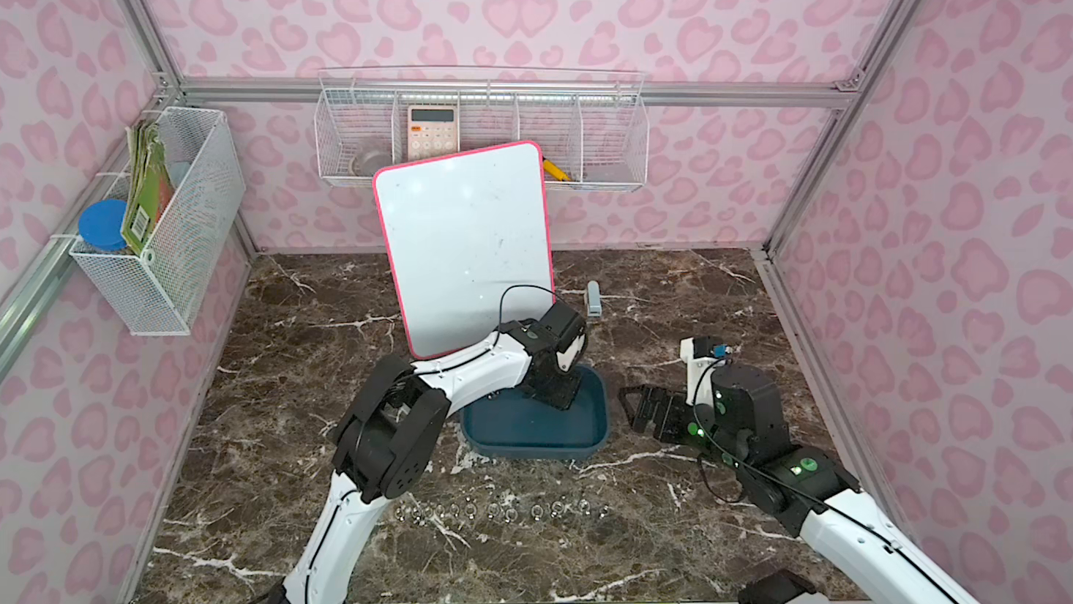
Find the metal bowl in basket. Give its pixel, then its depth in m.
(364, 164), 0.947 m
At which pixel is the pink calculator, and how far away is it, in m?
(432, 129), 0.961 m
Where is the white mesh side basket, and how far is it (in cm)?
(162, 290), 74.2 cm
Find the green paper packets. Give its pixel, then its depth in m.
(158, 195), 0.747 m
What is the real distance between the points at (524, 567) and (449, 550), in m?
0.11
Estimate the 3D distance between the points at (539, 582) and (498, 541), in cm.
8.2
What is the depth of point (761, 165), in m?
1.12
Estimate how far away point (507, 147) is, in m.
0.89
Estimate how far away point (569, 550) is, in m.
0.83
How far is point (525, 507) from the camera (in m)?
0.87
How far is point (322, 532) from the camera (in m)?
0.61
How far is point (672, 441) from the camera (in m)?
0.71
